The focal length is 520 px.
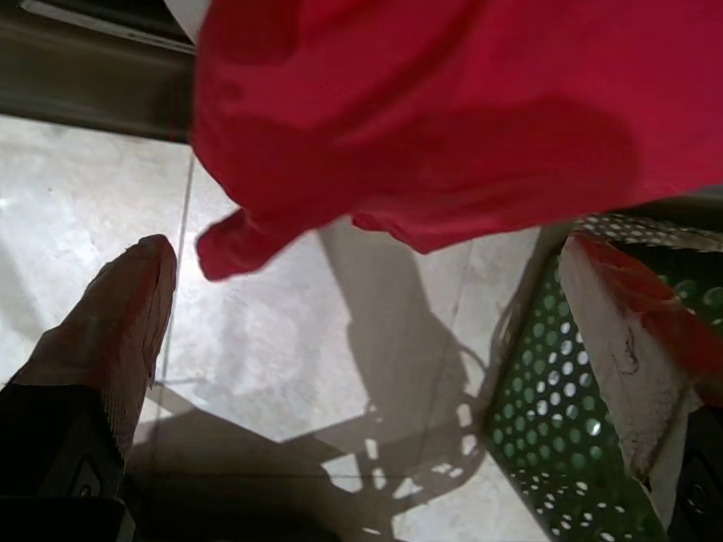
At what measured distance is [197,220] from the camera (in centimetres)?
52.8

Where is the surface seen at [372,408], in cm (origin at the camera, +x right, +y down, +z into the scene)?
(1.2, 16.8, 64.2)

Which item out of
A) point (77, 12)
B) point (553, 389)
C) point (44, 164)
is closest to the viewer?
point (77, 12)

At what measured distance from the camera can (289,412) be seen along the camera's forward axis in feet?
1.999

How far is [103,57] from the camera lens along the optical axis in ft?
0.654

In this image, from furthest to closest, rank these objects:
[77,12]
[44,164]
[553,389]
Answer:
[553,389]
[44,164]
[77,12]

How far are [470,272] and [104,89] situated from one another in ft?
1.631

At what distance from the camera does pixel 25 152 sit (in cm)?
46.5

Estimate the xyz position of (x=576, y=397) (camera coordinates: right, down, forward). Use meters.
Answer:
(0.226, 0.134, 0.566)

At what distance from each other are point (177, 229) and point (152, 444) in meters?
0.248

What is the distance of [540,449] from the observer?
1.973ft

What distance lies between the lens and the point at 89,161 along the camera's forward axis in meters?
0.484

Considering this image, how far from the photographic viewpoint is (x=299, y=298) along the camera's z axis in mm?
580

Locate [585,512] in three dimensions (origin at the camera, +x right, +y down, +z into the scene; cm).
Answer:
(22.2, 24.1, 53.1)

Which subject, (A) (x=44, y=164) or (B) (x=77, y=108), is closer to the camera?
(B) (x=77, y=108)

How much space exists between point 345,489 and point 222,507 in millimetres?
152

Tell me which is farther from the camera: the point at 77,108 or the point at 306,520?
the point at 306,520

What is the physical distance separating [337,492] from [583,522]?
28.3 centimetres

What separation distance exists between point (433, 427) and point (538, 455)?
131 millimetres

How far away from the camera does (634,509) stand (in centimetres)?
47.9

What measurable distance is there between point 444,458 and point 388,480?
8.0 cm

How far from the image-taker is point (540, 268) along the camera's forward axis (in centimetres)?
66.3
